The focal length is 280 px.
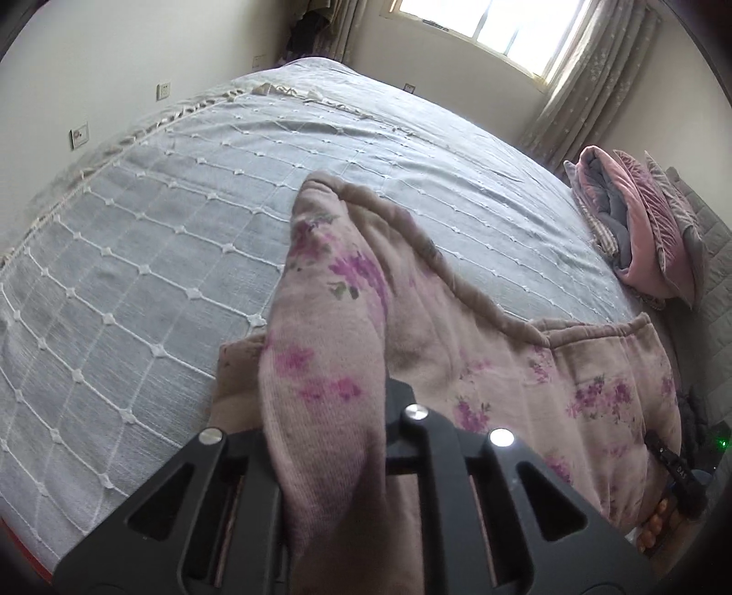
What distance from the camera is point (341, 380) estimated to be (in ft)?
0.241

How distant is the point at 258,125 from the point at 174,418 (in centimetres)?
54.3

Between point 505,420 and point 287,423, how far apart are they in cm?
20.5

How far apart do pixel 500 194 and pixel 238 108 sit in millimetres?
683

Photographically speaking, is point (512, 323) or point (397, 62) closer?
point (512, 323)

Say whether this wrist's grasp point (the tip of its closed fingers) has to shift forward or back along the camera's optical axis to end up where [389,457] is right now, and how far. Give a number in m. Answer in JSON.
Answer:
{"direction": "back", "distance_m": 0.065}

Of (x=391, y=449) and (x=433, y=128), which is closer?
(x=391, y=449)

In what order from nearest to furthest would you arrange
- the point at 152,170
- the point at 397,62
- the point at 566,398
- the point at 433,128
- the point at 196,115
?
the point at 566,398 → the point at 152,170 → the point at 196,115 → the point at 433,128 → the point at 397,62

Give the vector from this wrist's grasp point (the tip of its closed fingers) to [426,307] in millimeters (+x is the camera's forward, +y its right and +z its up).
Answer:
(104, 61, 20)

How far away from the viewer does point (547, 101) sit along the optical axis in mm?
1502

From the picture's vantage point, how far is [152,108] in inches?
34.06

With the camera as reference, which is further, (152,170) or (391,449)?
(152,170)

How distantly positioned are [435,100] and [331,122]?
1.902 m

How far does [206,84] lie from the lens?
3.674ft

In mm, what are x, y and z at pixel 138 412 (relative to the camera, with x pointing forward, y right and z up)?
(171, -185, -105)

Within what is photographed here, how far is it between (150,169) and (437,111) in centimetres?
114.4

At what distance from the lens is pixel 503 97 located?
167.9cm

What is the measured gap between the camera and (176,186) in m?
0.324

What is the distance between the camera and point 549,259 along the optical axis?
533 mm

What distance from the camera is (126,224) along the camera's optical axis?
0.874 feet

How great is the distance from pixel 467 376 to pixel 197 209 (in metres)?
0.361

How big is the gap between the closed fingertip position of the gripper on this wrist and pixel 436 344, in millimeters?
106

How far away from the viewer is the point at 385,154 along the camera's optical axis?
1.806 ft

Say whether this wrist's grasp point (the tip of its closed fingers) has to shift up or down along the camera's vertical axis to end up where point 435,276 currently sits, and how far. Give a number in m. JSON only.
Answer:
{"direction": "up", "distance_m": 0.048}

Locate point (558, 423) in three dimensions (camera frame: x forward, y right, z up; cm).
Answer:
(19.8, 19.9, -13.0)

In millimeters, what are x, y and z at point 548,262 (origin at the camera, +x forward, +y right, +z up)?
(525, 439, 63)

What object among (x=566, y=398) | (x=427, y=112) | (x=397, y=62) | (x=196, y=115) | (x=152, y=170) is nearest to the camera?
(x=566, y=398)
